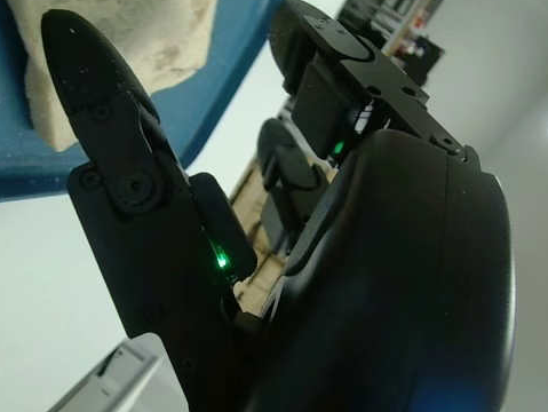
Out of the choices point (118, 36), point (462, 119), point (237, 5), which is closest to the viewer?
point (118, 36)

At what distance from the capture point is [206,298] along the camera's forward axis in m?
0.069

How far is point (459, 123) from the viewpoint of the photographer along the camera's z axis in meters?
3.983

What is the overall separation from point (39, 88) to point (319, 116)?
10.0 cm

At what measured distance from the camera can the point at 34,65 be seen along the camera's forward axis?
0.114 metres

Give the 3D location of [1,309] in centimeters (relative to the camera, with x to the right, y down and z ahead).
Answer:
(-17.2, 6.5, 21.2)

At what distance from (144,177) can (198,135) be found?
0.237 m

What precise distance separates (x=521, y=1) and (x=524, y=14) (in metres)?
0.143

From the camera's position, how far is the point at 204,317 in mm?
69

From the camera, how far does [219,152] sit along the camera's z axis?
40.7 cm

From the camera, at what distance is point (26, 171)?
15.3 centimetres

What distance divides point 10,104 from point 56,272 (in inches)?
6.27

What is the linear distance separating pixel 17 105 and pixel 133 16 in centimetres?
5.6

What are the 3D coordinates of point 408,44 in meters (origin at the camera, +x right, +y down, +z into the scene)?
(1.432, -1.718, 3.663)

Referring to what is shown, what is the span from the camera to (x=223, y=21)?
22.0cm

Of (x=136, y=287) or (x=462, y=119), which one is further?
(x=462, y=119)

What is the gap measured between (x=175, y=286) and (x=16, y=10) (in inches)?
3.84

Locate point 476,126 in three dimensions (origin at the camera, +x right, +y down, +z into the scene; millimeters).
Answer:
(2356, -926, 4031)

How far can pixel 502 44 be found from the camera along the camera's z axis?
3897 millimetres

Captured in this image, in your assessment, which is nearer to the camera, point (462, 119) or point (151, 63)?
point (151, 63)

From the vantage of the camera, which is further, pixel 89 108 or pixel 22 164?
pixel 22 164

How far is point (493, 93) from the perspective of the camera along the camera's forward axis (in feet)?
13.075

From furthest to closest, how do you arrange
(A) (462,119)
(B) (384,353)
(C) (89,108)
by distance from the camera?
(A) (462,119), (C) (89,108), (B) (384,353)
